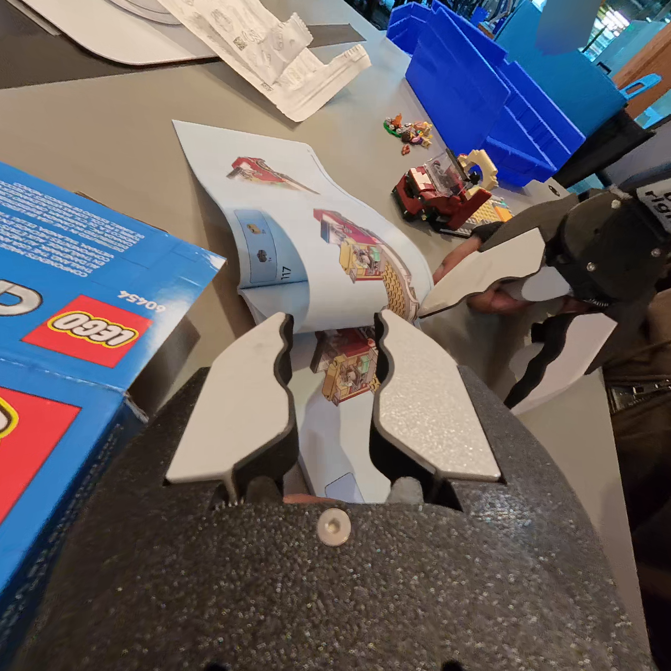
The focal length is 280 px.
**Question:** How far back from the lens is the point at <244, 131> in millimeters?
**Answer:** 265 mm

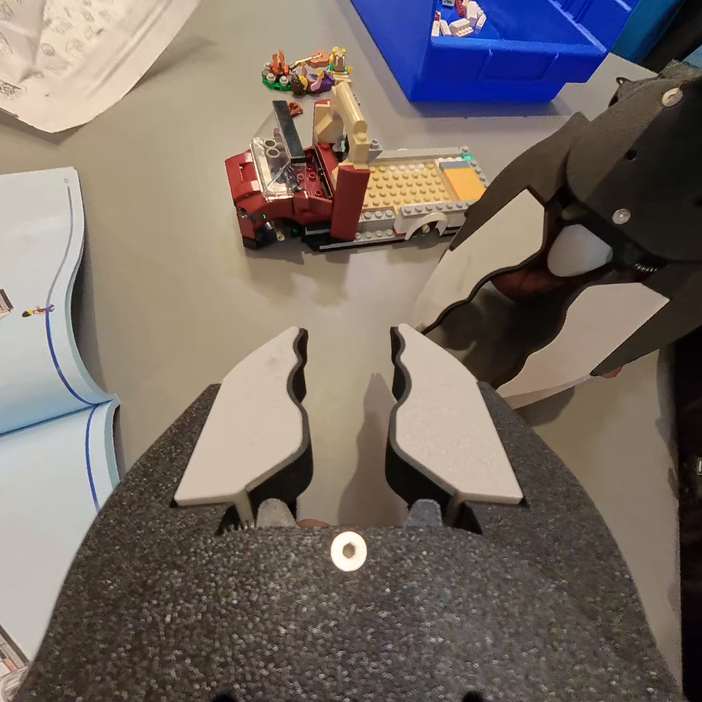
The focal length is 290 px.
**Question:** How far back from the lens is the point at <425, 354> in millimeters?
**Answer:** 106 mm

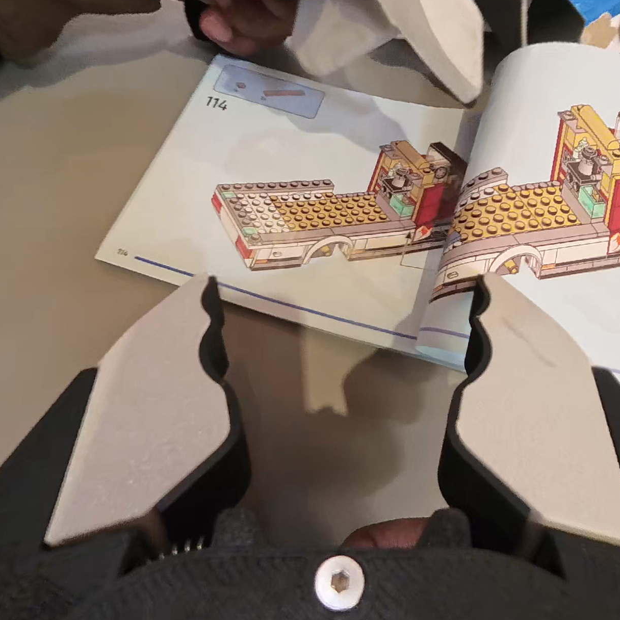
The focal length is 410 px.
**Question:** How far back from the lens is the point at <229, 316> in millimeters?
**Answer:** 176 mm

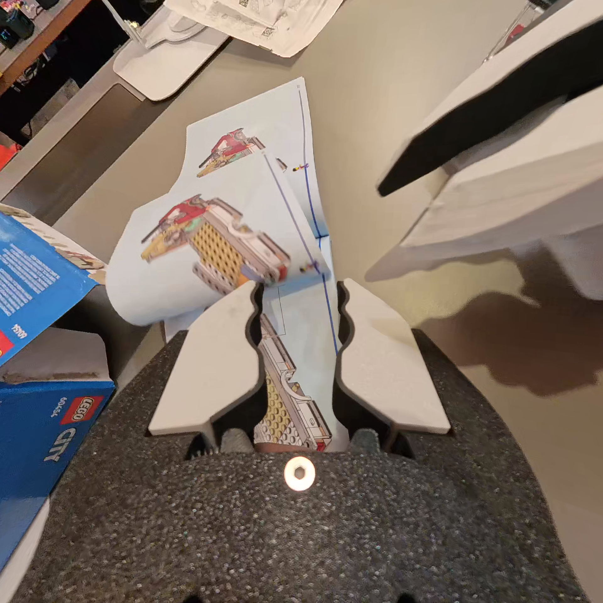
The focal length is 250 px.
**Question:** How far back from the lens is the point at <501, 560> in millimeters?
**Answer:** 40 mm

